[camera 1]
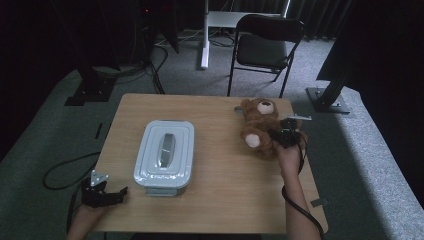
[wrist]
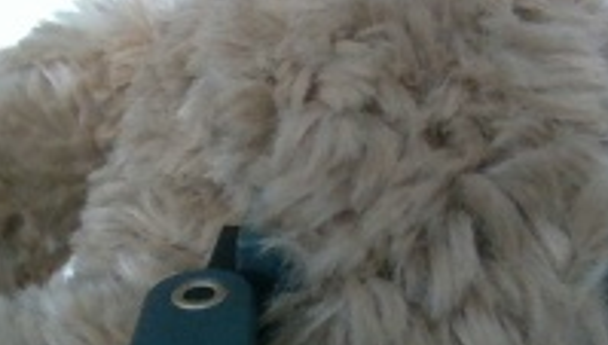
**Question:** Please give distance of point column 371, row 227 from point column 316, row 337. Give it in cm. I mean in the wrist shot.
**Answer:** 1.4 cm.

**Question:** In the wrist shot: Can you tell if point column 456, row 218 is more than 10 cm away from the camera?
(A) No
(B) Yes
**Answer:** A

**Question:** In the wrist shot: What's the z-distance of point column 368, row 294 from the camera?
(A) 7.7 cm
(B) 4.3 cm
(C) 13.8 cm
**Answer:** A

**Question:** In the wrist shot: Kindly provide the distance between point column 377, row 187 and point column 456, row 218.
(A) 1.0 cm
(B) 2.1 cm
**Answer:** A

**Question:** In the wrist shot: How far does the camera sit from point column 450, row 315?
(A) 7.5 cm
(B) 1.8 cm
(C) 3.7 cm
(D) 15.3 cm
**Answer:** A

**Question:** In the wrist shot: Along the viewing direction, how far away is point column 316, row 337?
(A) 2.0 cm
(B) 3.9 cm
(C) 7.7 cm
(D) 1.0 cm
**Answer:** C

